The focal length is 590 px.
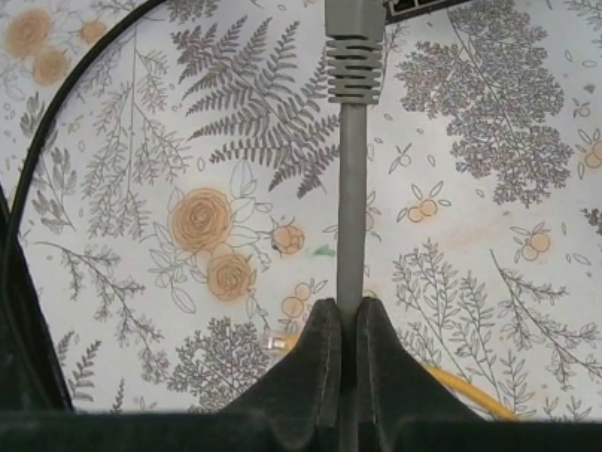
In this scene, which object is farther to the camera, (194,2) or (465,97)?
(194,2)

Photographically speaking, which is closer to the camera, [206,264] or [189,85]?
[206,264]

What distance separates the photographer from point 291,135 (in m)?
0.354

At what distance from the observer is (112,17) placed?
426mm

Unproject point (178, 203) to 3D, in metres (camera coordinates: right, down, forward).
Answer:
(-0.073, -0.013, 0.363)

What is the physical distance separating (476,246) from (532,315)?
0.148ft

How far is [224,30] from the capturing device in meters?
0.393

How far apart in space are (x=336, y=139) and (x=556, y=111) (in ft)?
0.407

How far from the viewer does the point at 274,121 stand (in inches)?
14.18

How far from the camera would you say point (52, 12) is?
1.460 feet

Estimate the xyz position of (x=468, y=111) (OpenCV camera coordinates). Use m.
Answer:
(0.095, -0.065, 0.324)

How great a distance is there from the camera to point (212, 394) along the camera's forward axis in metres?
0.320

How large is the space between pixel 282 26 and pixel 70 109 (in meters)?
0.154

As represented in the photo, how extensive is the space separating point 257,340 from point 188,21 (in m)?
0.222

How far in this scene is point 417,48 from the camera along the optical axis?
345mm

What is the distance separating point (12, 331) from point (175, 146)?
5.93 inches

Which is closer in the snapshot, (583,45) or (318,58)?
(583,45)

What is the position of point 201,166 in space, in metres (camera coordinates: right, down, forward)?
(-0.060, -0.036, 0.366)

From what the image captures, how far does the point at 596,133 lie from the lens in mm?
298

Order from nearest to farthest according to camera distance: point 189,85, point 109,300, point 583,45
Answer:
point 583,45
point 109,300
point 189,85

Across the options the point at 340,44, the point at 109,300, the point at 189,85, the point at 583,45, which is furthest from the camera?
the point at 189,85

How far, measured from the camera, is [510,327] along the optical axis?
0.283 meters

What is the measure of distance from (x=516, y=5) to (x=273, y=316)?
22.8 centimetres
